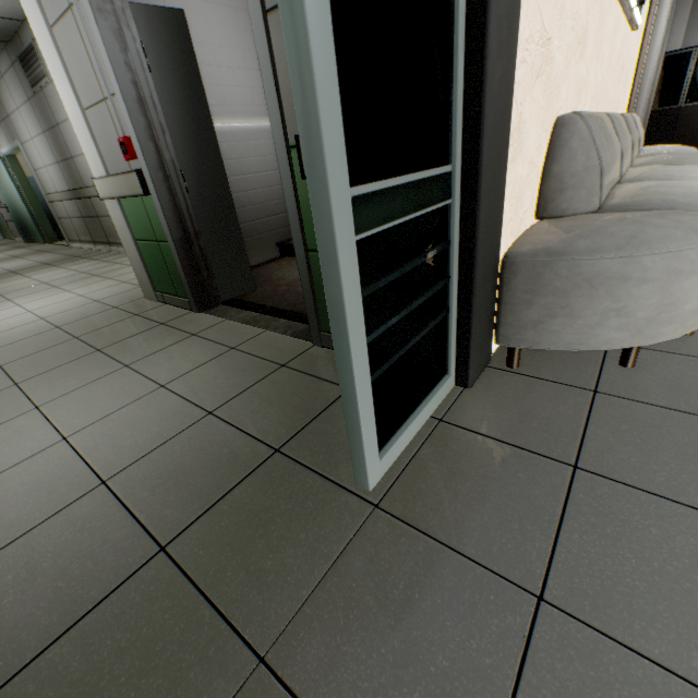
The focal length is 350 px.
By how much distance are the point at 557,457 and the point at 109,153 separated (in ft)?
12.1

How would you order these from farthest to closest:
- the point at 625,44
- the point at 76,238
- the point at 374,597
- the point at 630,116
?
the point at 76,238
the point at 630,116
the point at 625,44
the point at 374,597

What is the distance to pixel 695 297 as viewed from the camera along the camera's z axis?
4.74 ft

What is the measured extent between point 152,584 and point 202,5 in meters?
4.65

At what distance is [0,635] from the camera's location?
3.15 feet

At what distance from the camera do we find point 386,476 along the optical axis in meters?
1.28

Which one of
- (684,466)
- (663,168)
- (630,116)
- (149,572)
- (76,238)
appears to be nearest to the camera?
(149,572)

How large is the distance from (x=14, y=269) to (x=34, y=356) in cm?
535

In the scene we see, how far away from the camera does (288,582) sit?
3.25 feet

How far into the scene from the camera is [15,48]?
555cm

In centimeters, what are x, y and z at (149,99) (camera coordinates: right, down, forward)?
(-138, -173, 243)

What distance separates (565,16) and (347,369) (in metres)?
2.15

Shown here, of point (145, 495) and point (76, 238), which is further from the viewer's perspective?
point (76, 238)

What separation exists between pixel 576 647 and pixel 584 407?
93 centimetres

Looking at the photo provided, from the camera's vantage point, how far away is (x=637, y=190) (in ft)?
7.09

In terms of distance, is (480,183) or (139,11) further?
(139,11)

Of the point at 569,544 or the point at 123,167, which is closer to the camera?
the point at 569,544

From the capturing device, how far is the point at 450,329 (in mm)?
1541

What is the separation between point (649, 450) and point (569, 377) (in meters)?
0.47

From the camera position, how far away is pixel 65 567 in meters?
1.11

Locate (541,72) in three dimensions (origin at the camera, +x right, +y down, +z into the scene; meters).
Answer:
(0.89, -1.28, 1.62)

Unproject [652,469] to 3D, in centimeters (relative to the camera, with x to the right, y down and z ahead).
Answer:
(102, 40, 117)

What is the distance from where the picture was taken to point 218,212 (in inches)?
118
